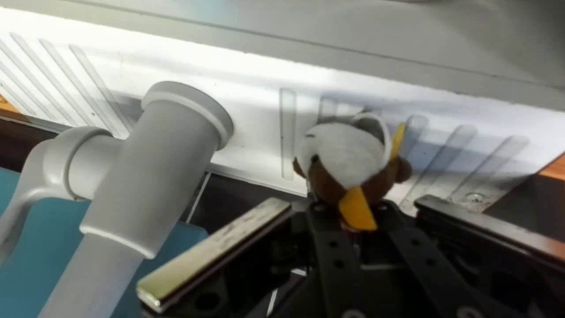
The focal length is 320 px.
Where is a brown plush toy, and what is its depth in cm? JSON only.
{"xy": [352, 168], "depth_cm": 13.1}
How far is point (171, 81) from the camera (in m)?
0.16
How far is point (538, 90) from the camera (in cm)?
11.6
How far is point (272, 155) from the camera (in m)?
0.19
